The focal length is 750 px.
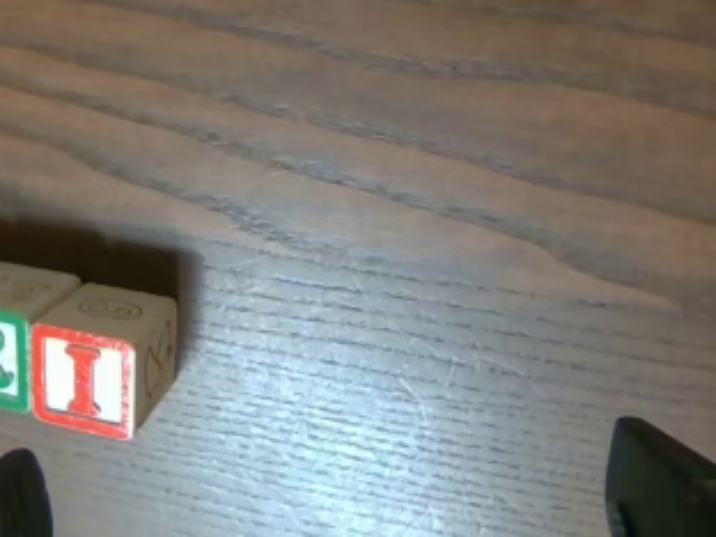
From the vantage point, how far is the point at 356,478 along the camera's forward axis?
227 millimetres

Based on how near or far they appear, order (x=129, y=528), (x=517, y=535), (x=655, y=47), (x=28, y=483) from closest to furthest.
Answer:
(x=28, y=483) → (x=655, y=47) → (x=517, y=535) → (x=129, y=528)

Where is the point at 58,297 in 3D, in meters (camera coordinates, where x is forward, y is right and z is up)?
(0.204, -0.084, -0.008)

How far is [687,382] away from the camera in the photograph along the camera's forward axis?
20.1 centimetres

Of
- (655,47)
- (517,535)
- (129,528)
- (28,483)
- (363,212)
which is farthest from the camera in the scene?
(129,528)

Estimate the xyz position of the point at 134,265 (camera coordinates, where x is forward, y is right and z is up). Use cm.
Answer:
(21.4, -6.6, 0.1)

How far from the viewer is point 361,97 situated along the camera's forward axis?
18.8 centimetres

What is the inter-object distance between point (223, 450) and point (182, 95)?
10.9 centimetres

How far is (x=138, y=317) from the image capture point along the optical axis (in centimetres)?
20.1

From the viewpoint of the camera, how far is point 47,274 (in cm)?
21.5

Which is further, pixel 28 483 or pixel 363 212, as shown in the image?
pixel 363 212

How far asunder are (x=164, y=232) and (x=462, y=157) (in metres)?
0.086

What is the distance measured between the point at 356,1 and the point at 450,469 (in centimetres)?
13.3

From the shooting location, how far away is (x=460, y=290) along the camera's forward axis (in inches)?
7.95

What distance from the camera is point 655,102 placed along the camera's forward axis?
0.179 meters

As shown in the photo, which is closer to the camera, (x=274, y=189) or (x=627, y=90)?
(x=627, y=90)

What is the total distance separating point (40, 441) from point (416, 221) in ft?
0.480

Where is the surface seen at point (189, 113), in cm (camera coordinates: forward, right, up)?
(19.6, -4.6, 4.2)

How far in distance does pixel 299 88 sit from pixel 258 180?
0.090 ft

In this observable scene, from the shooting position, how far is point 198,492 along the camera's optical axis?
0.239 metres

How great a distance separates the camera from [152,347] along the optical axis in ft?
0.656

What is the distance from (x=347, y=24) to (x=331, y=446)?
12.1 cm

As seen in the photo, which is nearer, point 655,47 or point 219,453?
point 655,47
